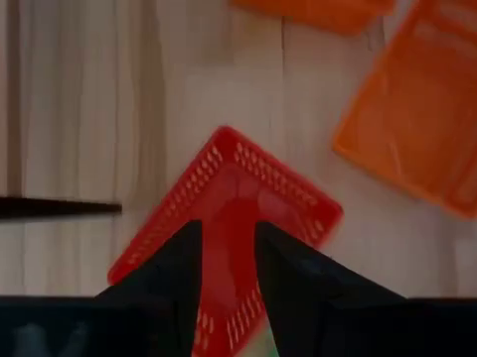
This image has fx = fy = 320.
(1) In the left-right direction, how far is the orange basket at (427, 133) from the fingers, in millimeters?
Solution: right 186
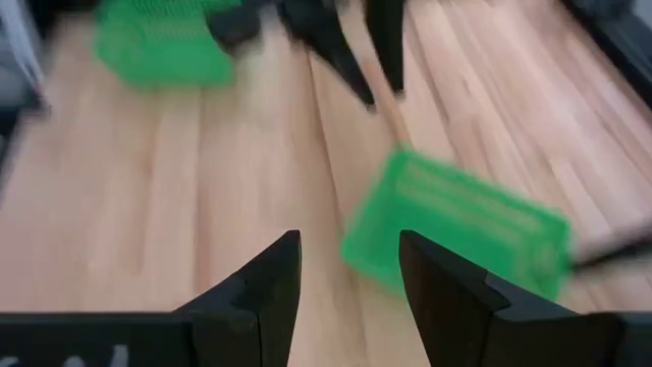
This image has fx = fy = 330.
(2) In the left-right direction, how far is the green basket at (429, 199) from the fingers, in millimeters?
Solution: right 92
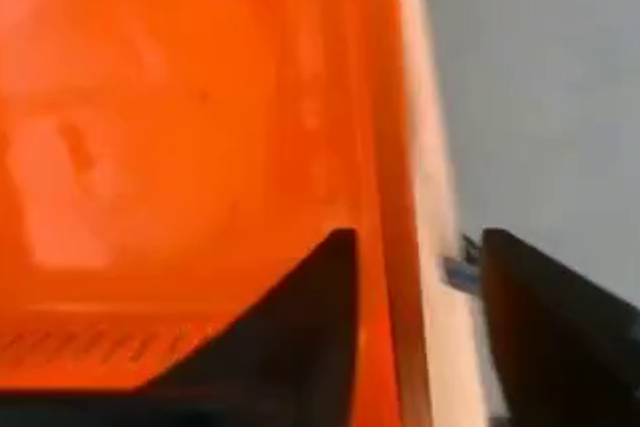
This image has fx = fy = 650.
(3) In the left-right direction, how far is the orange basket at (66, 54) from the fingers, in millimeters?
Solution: left 101
